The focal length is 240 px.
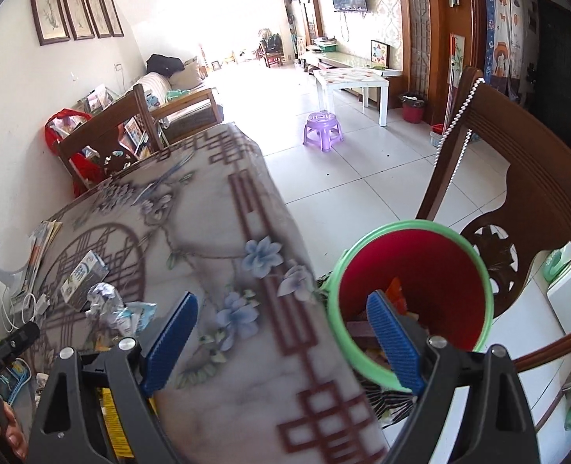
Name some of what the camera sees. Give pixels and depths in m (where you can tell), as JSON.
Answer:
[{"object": "red waste bin", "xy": [436, 268], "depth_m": 0.350}, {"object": "carved dark wooden chair", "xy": [534, 148]}]

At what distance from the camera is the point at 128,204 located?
47.8cm

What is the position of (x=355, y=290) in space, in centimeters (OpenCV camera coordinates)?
(12.4, 10.3, 40.2)

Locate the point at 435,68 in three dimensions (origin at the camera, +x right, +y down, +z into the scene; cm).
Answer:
(128.9, -138.9, 139.0)

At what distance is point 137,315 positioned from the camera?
25.6cm

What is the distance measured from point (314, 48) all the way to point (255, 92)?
119.8 cm

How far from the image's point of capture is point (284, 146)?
6.159ft

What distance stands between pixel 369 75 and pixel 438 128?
0.751m

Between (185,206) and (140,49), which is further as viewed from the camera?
(140,49)

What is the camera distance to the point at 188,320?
10.1 cm

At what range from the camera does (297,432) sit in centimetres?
17.9

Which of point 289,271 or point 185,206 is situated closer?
point 289,271

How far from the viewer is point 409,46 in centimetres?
151.6

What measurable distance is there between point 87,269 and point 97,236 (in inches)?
5.77

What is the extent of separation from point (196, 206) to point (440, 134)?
6.584 ft

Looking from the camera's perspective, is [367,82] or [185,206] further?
[367,82]

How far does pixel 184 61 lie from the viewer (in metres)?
2.603

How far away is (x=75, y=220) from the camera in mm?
505
